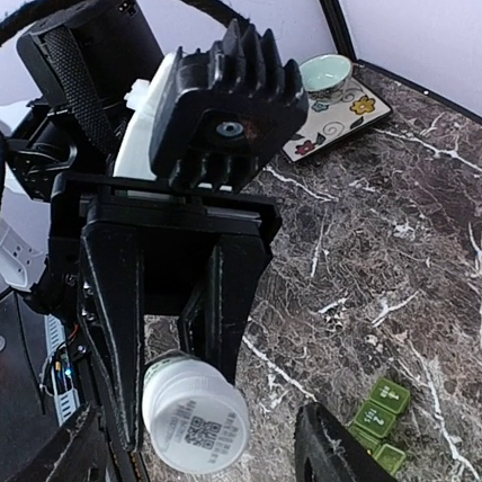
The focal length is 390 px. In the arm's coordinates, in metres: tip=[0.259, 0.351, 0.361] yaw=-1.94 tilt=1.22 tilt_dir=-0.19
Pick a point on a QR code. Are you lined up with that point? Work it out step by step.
QR code: at (203, 434)
Going straight down, the gripper lands at: (200, 423)
Error right in the picture: about 0.002 m
Error up in the picture: about -0.005 m
Picture right, in the arm's axes = (cos(yaw), sin(yaw)) = (cos(-1.94), sin(-1.94)) = (-0.361, -0.933)
Picture up, in the arm's axes = (-sin(yaw), cos(yaw)) = (0.933, -0.361)
Move = error right * picture right + error up * picture up = 0.002 * (-0.361, -0.933) + (-0.005) * (0.933, -0.361) = (-0.005, 0.000) m
Goal = tip + move = (0.259, 0.351) + (-0.005, 0.000) = (0.254, 0.351) m
Distance to move = sqrt((-0.005)^2 + 0.000^2) = 0.005 m
Lined up (within 0.02 m)? 0.005 < 0.02, so yes
